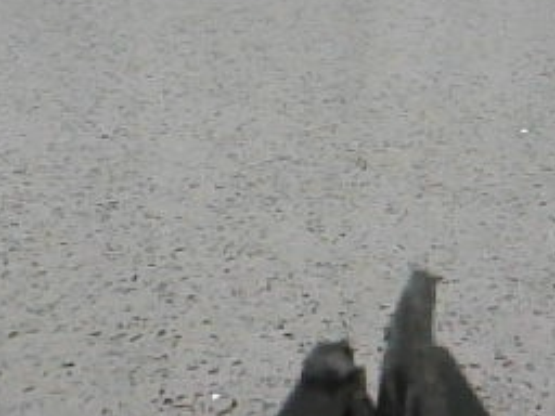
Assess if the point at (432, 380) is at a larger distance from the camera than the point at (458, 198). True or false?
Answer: false
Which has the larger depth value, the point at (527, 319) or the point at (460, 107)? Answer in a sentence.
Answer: When the point at (527, 319) and the point at (460, 107) are compared by camera distance, the farther is the point at (460, 107).
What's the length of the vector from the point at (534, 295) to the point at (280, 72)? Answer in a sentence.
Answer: Between the point at (534, 295) and the point at (280, 72), the distance is 8.0 inches.
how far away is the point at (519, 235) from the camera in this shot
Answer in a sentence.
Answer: The distance between the lens and the point at (519, 235) is 12.8 inches.
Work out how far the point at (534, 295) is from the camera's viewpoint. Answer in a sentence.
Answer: As far as I can tell, the point at (534, 295) is 11.5 inches from the camera.
